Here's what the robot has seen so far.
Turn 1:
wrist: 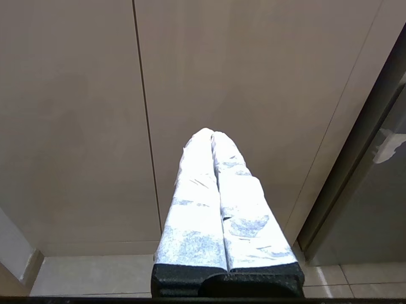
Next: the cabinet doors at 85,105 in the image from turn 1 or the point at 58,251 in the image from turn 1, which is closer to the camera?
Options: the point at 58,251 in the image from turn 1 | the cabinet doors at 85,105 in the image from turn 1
the cabinet doors at 85,105 in the image from turn 1
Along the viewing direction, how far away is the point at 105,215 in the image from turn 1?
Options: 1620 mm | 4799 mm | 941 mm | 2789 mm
941 mm
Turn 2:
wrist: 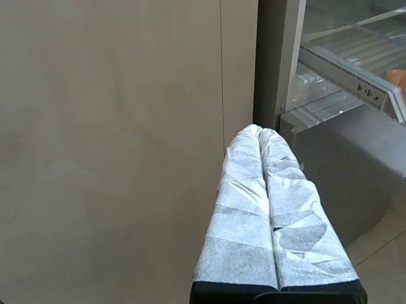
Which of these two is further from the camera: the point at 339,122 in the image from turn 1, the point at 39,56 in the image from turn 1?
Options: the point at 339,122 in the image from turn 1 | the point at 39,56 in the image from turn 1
the point at 339,122 in the image from turn 1
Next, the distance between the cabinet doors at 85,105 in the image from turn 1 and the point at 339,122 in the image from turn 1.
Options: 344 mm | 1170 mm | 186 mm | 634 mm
634 mm
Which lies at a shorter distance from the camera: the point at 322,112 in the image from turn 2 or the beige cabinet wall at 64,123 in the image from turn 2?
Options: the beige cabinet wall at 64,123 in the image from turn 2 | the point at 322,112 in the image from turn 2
the beige cabinet wall at 64,123 in the image from turn 2
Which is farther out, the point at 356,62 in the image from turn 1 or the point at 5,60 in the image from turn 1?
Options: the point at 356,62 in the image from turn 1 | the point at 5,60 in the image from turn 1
the point at 356,62 in the image from turn 1
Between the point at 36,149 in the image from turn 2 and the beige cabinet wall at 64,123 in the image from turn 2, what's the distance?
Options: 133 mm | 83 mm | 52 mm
52 mm
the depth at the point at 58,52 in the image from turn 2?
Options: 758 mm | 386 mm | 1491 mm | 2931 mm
386 mm
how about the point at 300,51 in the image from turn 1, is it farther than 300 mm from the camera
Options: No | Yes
Yes
